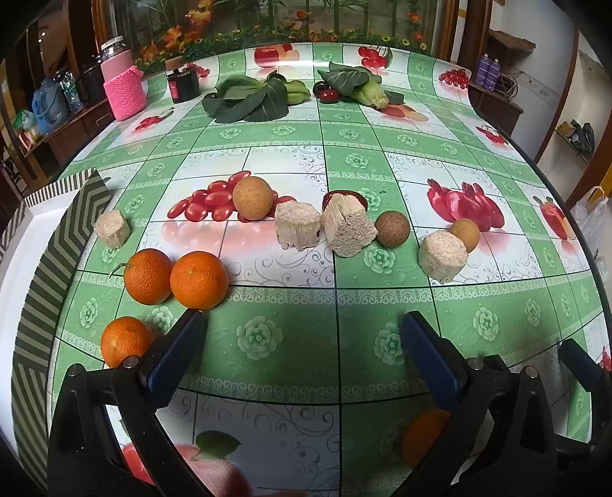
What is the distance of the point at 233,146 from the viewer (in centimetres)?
20.8

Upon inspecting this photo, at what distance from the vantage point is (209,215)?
0.508 ft

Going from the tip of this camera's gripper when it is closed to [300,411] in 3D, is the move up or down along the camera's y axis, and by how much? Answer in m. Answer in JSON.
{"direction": "down", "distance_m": 0.038}

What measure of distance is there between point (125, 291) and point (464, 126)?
1.553ft

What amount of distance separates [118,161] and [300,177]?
24.6 cm

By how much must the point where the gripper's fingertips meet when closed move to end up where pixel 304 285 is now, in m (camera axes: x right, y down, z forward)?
(0.001, -0.016, -0.004)

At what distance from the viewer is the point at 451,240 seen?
0.122m

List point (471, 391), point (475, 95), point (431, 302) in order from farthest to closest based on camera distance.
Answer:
point (475, 95), point (431, 302), point (471, 391)

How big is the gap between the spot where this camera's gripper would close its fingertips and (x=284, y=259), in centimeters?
3.2

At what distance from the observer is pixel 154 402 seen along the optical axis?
5.5 centimetres

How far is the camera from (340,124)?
0.237 meters

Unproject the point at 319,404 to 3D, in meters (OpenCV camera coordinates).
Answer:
(0.008, 0.070, 0.091)

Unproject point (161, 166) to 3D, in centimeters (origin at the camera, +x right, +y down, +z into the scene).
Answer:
(-14.4, -8.5, 19.8)

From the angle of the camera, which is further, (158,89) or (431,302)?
(158,89)

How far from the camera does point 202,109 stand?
288 mm

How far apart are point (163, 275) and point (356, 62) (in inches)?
19.20

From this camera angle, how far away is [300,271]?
0.131 m

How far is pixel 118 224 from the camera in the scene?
13.4cm

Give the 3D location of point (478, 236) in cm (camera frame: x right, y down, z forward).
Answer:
(11.6, -0.9, 12.4)

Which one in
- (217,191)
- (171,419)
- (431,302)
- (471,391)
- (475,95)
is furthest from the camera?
(475,95)

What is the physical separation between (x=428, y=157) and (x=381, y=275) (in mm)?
160

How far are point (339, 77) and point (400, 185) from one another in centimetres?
21.0

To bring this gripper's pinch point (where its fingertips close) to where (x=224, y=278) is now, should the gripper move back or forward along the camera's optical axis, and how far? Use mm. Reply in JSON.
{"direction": "back", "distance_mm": 19}

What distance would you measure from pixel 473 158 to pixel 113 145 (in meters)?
0.510

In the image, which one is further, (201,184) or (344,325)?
(201,184)

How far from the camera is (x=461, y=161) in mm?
210

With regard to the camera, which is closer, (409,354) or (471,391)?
(471,391)
